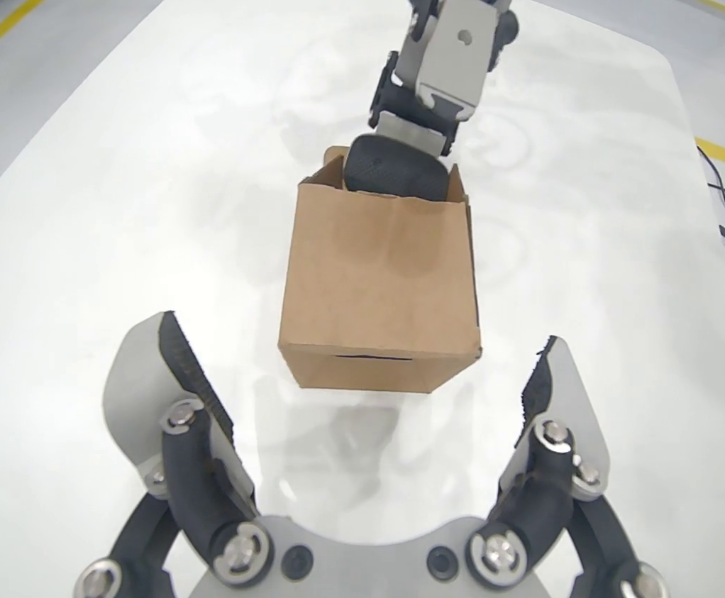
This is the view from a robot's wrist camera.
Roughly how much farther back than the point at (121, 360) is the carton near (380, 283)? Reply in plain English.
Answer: Roughly 5.7cm.
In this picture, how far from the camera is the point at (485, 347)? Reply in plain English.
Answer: Its depth is about 22.0cm.
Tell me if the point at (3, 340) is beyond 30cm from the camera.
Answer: No.
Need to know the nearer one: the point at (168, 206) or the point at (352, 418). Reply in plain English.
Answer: The point at (352, 418), I think.
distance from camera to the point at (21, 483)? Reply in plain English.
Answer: Maybe 16.3cm.
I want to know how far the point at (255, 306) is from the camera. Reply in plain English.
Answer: I'd estimate 22.0cm.
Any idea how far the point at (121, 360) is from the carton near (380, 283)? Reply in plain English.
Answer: roughly 9.0cm
